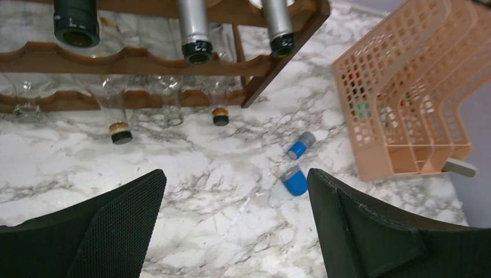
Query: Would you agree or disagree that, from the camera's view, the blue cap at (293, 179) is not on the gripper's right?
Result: Disagree
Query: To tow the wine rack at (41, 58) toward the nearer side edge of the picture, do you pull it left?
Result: Yes
